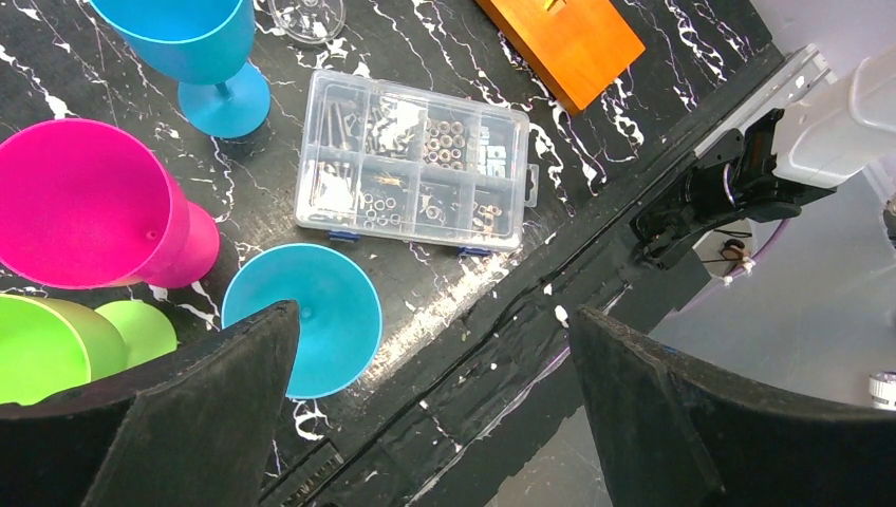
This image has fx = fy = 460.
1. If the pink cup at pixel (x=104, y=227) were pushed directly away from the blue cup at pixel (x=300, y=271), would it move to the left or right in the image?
left
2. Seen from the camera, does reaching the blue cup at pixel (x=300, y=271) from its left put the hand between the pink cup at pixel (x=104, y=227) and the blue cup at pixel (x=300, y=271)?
yes
